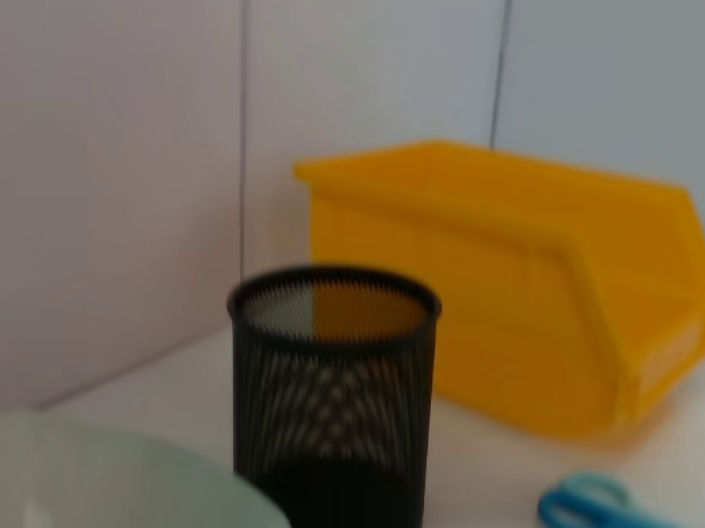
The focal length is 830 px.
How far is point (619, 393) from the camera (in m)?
0.383
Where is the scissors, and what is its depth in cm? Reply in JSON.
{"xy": [607, 517], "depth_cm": 35.8}
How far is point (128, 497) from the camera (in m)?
0.297
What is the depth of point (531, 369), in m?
0.415
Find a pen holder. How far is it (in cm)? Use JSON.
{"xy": [334, 343], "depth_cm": 28.3}
